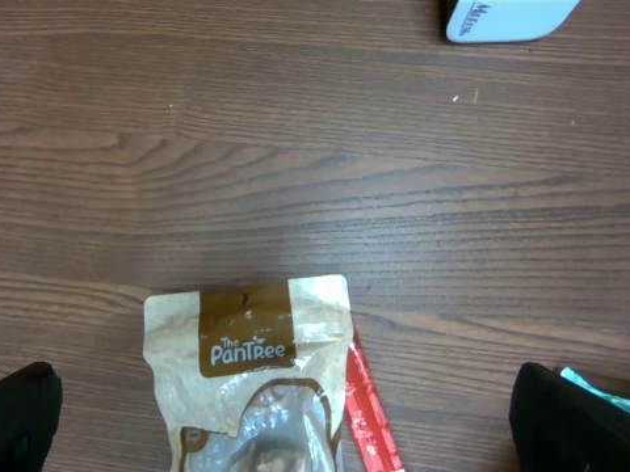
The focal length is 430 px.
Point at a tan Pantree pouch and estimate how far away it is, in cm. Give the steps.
Position in the image: (247, 342)
Edges: (154, 373), (344, 373)
Size in the image = 344 − 154 = 190 px
Physical size ≈ 14.1 cm
Depth = focal length × physical size / size in the image = 430 × 14.1 / 190 = 31.9 cm
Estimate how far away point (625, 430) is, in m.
0.065
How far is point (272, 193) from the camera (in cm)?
34.3
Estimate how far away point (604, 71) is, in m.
0.346
